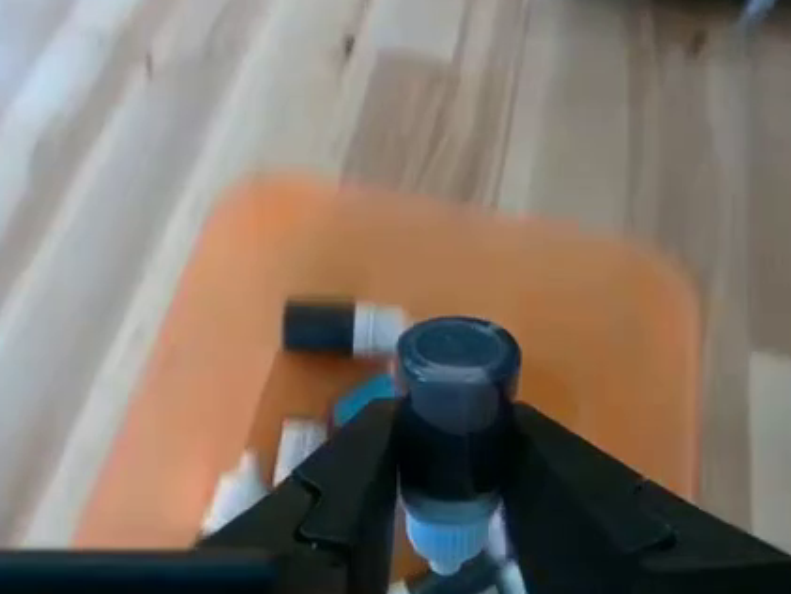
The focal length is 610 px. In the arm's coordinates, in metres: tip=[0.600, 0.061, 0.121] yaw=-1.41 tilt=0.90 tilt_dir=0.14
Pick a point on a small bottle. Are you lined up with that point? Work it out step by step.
Small bottle: pixel (453, 401)
Where the gripper would land, going straight down: (458, 433)
Offset right in the picture ≈ -0.003 m
Offset up in the picture ≈ -0.005 m, ignoring height (the point only appears above the landing spot because of the viewpoint)
Picture right, in the arm's axes = (cos(yaw), sin(yaw)) = (cos(-1.41), sin(-1.41)) = (0.160, -0.987)
Picture up, in the arm's axes = (-sin(yaw), cos(yaw)) = (0.987, 0.160)
Move = offset right × picture right + offset up × picture up = -0.003 × (0.160, -0.987) + (-0.005) × (0.987, 0.160) = (-0.005, 0.002) m
Target = tip + move = (0.600, 0.061) + (-0.005, 0.002) = (0.595, 0.063) m
Distance to move = √((-0.005)² + 0.002²) = 0.005 m
Lined up (within 0.02 m)? 0.005 < 0.02, so yes
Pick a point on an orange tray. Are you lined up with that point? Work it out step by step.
Orange tray: pixel (624, 361)
Where the gripper would land, going straight down: (458, 433)
Offset right in the picture ≈ 0.071 m
Offset up in the picture ≈ 0.062 m
Picture right, in the arm's axes = (cos(yaw), sin(yaw)) = (cos(-1.41), sin(-1.41)) = (0.160, -0.987)
Picture up, in the arm's axes = (-sin(yaw), cos(yaw)) = (0.987, 0.160)
Move = offset right × picture right + offset up × picture up = 0.071 × (0.160, -0.987) + 0.062 × (0.987, 0.160) = (0.073, -0.060) m
Target = tip + move = (0.600, 0.061) + (0.073, -0.060) = (0.673, 0.001) m
Distance to move = √(0.073² + (-0.060)²) = 0.094 m
Lined up (within 0.02 m)? 0.094 ≥ 0.02, so no
